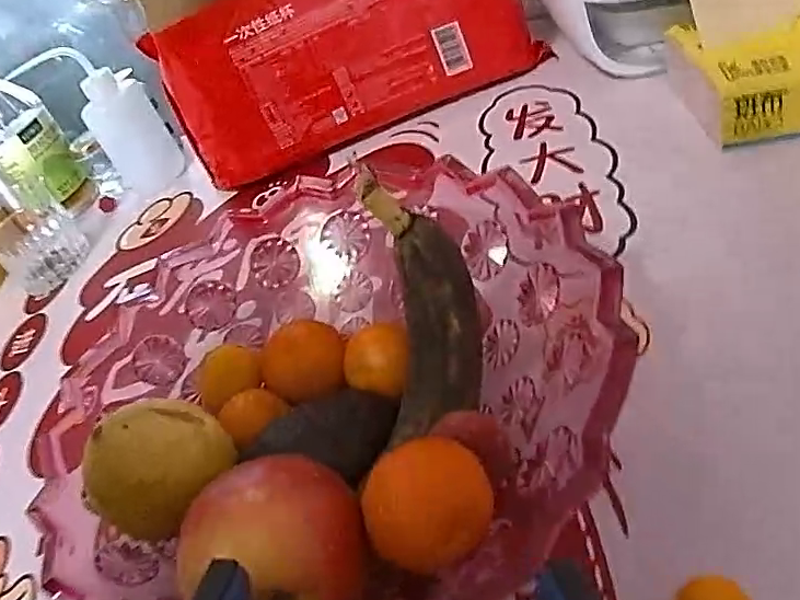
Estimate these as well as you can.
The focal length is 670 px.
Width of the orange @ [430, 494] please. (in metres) 0.043 m
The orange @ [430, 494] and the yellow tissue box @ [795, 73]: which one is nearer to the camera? the orange
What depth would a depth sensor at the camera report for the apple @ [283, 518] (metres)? 0.203 m
